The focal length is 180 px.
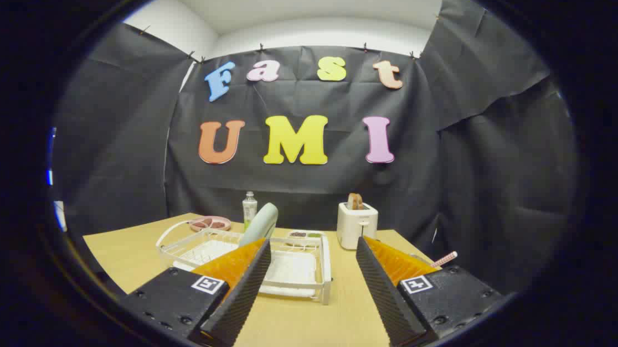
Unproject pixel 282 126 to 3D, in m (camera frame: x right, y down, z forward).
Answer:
(-0.150, -0.297, 0.948)

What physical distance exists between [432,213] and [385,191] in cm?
36.1

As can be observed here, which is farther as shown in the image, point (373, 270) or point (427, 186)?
point (427, 186)

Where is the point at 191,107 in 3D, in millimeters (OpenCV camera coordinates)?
(-819, -518, 946)

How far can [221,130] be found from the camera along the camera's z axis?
3.098ft

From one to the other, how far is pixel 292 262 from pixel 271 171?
59.2cm

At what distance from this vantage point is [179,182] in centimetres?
91.6

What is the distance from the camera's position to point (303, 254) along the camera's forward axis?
0.508 meters

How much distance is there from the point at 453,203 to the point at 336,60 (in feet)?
4.101

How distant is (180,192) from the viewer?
91.4 centimetres

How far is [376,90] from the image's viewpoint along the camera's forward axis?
93.4 centimetres

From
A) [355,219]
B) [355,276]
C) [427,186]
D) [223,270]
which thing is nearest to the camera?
[223,270]

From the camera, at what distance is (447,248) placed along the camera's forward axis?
2.258 feet

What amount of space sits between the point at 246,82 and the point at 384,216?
4.151 feet

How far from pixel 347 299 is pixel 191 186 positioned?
1044 mm

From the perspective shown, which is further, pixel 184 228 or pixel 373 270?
pixel 184 228

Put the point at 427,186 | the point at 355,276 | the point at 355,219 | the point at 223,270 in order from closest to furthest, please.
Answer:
the point at 223,270
the point at 355,276
the point at 355,219
the point at 427,186

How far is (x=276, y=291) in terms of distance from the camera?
0.294m

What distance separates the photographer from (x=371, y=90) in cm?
93.4

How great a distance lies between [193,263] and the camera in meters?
0.275

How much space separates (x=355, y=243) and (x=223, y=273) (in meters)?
0.570

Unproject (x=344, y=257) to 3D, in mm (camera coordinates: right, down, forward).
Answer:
(112, 314, 514)

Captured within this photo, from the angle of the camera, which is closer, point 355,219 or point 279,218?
point 355,219
